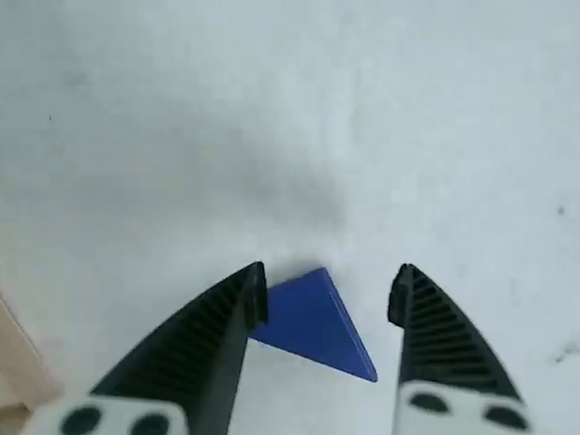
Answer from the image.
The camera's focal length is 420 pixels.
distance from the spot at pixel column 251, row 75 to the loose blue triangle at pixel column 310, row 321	0.085 meters
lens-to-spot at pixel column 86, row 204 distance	0.143 meters
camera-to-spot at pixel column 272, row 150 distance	0.133 meters
